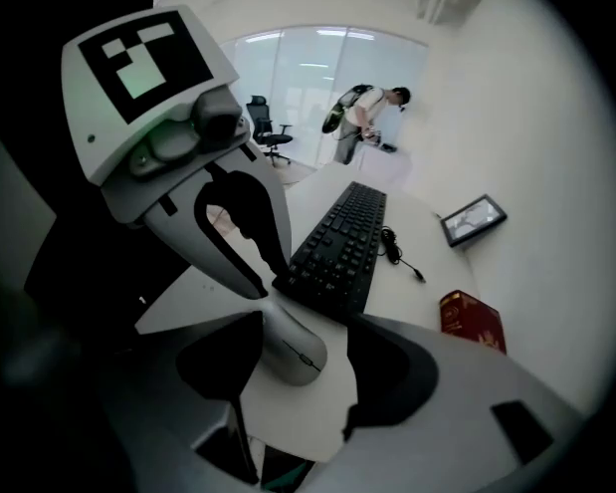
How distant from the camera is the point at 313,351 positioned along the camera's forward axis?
16.7cm

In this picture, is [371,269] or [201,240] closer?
[201,240]

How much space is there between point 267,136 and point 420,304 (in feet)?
9.488

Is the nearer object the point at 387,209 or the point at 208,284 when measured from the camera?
the point at 208,284

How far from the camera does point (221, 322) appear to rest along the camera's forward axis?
0.171 feet

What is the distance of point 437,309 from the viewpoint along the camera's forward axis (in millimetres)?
225

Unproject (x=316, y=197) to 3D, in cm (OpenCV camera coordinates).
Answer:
(2.4, -13.1, 39.1)

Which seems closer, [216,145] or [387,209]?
[216,145]

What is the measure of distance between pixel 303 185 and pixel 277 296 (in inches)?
13.20

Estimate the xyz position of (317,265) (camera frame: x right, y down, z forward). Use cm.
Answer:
(1.5, 2.9, 22.7)

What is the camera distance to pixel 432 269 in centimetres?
29.1

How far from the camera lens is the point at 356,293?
203mm

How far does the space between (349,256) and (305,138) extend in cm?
292.7

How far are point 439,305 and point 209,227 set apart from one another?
380 millimetres

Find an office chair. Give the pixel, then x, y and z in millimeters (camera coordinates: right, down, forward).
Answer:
[268, 132], at (-707, -2016, 2229)

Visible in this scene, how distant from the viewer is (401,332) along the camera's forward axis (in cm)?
4.1

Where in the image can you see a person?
[364,108]

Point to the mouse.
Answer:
(292,350)

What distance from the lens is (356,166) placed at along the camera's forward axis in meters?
1.684

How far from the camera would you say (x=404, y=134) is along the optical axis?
1542mm
